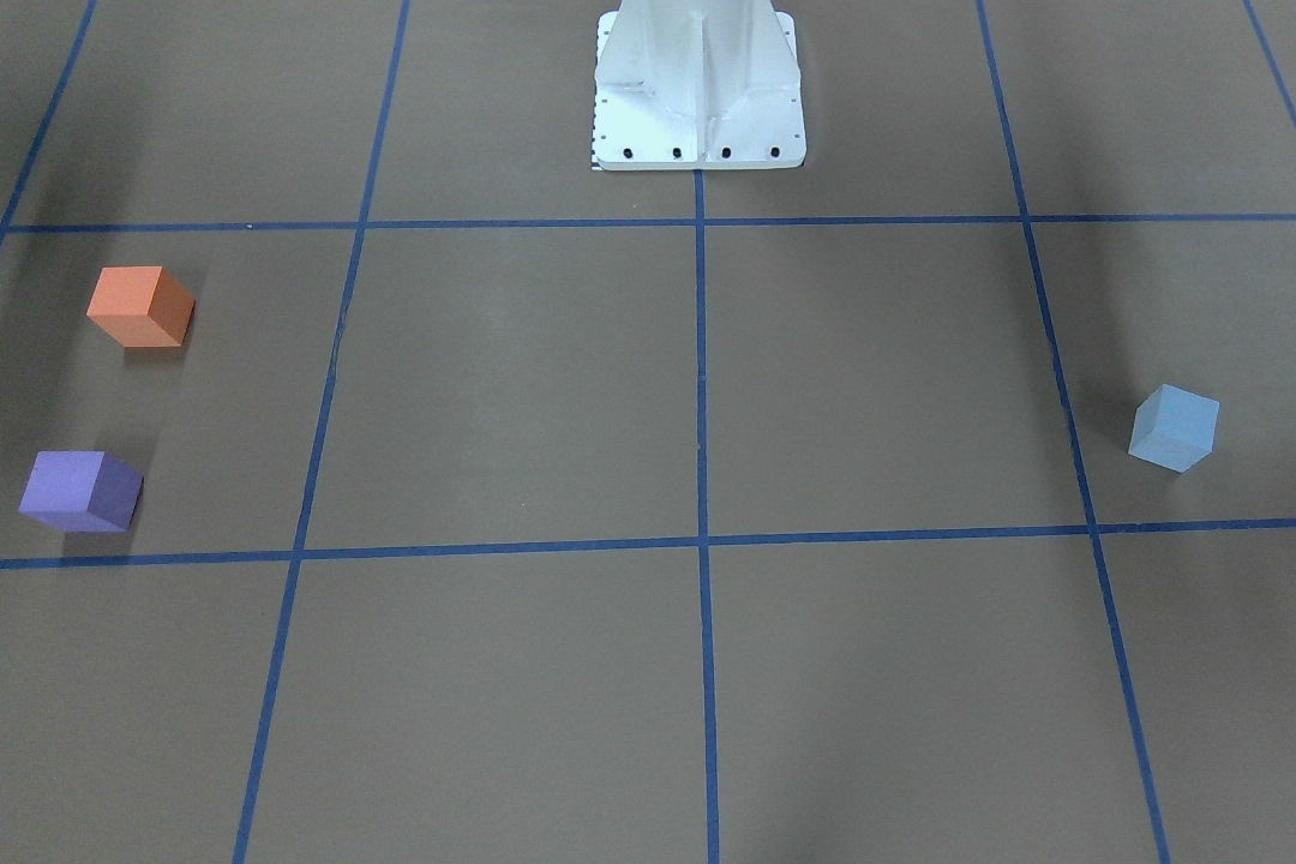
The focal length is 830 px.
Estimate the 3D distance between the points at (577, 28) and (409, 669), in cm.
84.9
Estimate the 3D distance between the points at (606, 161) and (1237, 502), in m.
0.82
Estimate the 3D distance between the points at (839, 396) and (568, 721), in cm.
42.9
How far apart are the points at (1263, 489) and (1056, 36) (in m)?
0.68
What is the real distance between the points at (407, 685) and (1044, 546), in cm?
63.3
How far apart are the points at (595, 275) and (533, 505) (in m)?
0.29
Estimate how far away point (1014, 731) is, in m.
0.77
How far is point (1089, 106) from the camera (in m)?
1.11
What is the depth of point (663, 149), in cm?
101.5
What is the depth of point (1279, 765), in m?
0.77
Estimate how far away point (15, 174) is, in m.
0.97
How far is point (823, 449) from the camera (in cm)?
87.9
